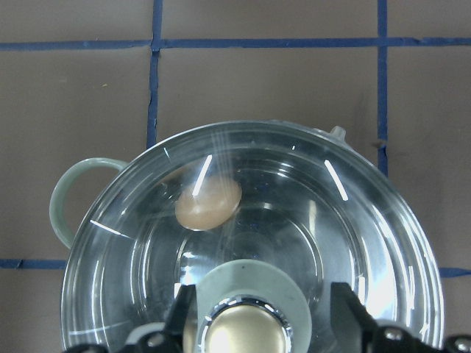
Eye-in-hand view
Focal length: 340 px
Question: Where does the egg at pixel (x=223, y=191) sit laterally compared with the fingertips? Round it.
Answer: left: 0.02m

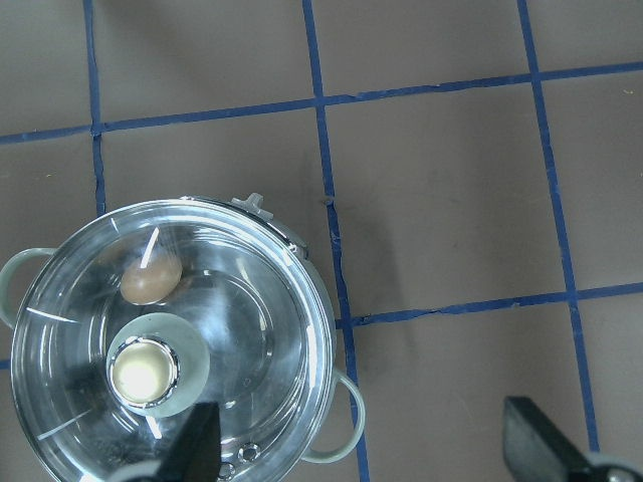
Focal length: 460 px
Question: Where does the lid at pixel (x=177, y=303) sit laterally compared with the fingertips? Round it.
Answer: left: 0.15m

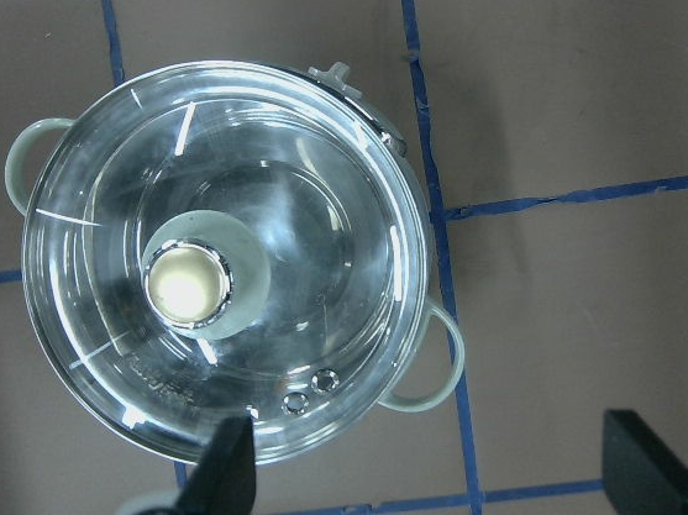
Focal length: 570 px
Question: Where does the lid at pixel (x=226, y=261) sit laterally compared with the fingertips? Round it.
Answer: left: 0.09m

